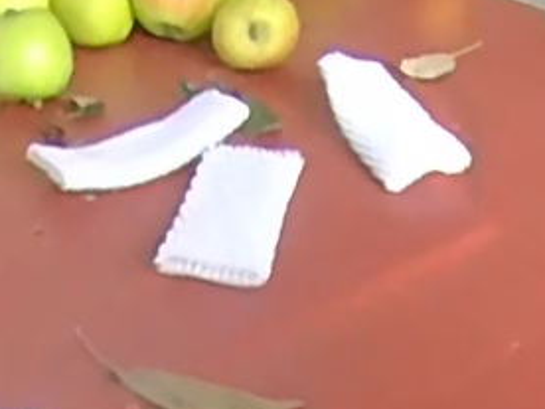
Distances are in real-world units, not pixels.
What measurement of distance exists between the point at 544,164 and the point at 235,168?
17.1 cm

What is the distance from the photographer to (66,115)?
736mm

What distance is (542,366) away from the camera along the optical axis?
508mm

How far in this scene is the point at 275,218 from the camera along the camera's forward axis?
0.59m

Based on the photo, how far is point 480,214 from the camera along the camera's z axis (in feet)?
1.98

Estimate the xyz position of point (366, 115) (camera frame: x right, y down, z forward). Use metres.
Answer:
(0.056, -0.053, 0.673)

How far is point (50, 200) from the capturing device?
0.64 metres

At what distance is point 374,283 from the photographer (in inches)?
22.16

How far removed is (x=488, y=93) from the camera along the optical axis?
669 mm

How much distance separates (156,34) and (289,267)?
1.120ft

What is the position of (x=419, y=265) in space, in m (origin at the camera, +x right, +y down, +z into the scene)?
(0.075, 0.031, 0.571)

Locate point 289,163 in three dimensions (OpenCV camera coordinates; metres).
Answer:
(0.010, -0.024, 0.650)

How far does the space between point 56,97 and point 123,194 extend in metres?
0.14

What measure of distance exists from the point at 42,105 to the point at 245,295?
0.27 meters

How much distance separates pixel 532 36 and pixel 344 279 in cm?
40.5

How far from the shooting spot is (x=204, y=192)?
60.8 cm

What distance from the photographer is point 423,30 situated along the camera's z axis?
95.9cm

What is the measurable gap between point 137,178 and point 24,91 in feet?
0.46
